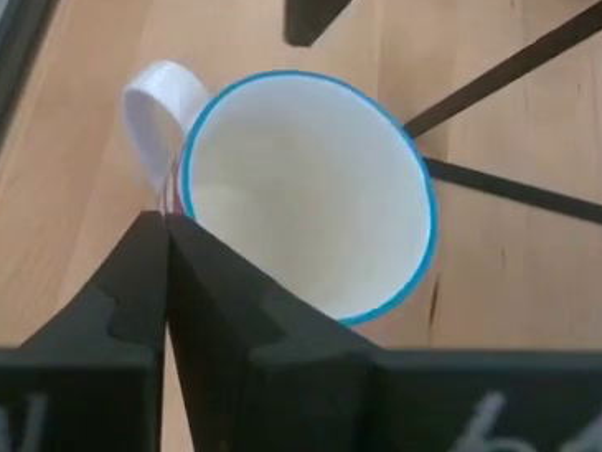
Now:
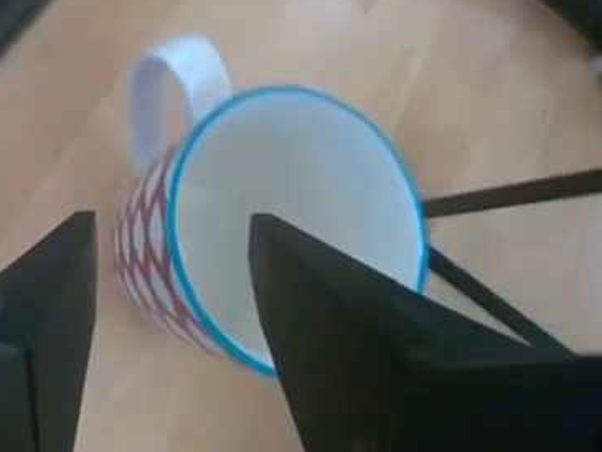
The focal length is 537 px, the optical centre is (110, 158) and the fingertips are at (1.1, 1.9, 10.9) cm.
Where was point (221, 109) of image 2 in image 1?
[204, 114]
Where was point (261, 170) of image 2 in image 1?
[256, 159]
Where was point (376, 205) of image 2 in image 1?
[368, 151]
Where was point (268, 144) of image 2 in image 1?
[253, 135]
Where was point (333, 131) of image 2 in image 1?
[306, 102]
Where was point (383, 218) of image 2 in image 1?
[378, 160]
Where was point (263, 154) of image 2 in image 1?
[252, 145]
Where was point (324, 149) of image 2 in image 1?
[304, 121]
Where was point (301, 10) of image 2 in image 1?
out of view
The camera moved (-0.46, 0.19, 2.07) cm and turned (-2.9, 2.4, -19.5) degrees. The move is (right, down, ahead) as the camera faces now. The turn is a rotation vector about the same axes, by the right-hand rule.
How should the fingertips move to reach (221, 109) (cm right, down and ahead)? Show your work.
In image 1: (204, 114)
Lens distortion: small
Without the rotation = (204, 114) rotated by (2.9, -2.4, 19.5) degrees = (196, 118)
Shift in x = 196 - 221 = -25 px
Pixels from centre = 196 - 110 = 86 px
Depth = (focal length × move right - pixels from centre × move ahead) / shift = (537 × (-0.46) - 86 × 2.07) / (-25) = (-247.02 - 178.02) / (-25) = -425.04 / (-25) = 17.0 cm
Right of the camera = (x - centre x) × depth / focal length = (221 - 110) × 17.0 / 537 = 3.5 cm
Down from the camera = (y - centre y) × depth / focal length = (109 - 158) × 17.0 / 537 = -1.6 cm
From the fingertips = (right, down, depth) - fingertips = (3.5, -1.6, 17.0) - (1.1, 1.9, 10.9) = (2.4, -3.5, 6.1) cm
Between the fingers? no
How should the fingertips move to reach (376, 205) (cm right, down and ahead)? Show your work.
In image 1: (368, 151)
Lens distortion: small
Without the rotation = (368, 151) rotated by (2.9, -2.4, 19.5) degrees = (333, 206)
Shift in x = 333 - 376 = -43 px
Pixels from centre = 333 - 110 = 223 px
Depth = (focal length × move right - pixels from centre × move ahead) / shift = (537 × (-0.46) - 223 × 2.07) / (-43) = (-247.02 - 461.61) / (-43) = -708.63 / (-43) = 16.5 cm
Right of the camera = (x - centre x) × depth / focal length = (376 - 110) × 16.5 / 537 = 8.2 cm
Down from the camera = (y - centre y) × depth / focal length = (205 - 158) × 16.5 / 537 = 1.4 cm
From the fingertips = (right, down, depth) - fingertips = (8.2, 1.4, 16.5) - (1.1, 1.9, 10.9) = (7.1, -0.5, 5.6) cm
Between the fingers? no
